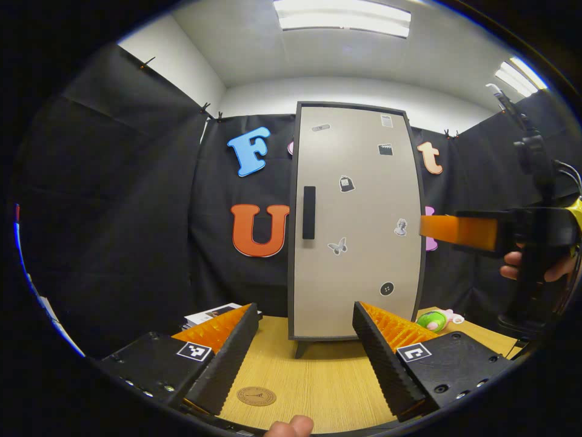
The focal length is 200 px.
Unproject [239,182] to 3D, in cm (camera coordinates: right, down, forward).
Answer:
(-29.6, -22.6, 105.6)

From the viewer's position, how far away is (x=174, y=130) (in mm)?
764

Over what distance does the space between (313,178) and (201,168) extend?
2.665ft

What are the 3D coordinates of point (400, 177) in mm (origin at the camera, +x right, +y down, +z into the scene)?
(309, -135, 479)

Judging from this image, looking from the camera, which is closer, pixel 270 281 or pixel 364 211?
pixel 364 211

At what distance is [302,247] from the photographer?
19.17 inches

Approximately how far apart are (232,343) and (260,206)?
0.971m

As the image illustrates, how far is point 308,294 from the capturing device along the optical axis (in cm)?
47.8

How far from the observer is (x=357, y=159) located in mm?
496

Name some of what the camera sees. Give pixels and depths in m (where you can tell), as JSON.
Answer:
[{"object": "dark vertical handle", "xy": [308, 212], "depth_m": 0.482}, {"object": "tall grey cabinet", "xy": [356, 218], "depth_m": 0.483}, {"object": "round brown coaster", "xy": [256, 396]}]

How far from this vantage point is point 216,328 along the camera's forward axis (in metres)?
0.098

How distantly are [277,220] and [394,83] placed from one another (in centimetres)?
187.8

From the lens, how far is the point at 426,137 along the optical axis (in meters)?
0.997

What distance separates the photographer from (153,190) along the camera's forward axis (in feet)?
2.301

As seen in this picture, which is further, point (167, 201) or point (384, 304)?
point (167, 201)

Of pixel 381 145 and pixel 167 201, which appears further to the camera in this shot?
pixel 167 201

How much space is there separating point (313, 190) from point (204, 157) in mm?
867

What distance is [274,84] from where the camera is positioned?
58.47 inches
